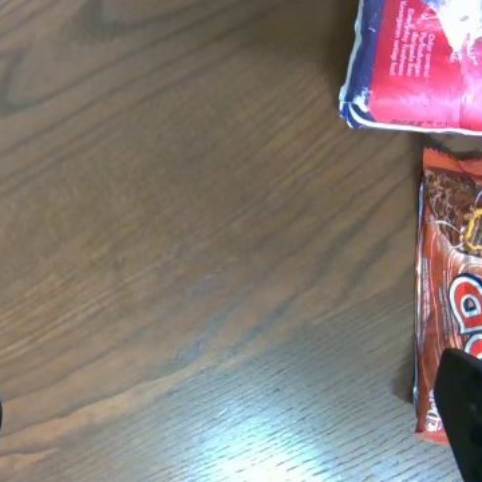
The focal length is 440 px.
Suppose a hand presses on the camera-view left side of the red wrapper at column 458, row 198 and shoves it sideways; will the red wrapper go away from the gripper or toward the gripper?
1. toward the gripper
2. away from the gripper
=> 2.
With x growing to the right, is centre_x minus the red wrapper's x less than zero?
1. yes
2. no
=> 1.
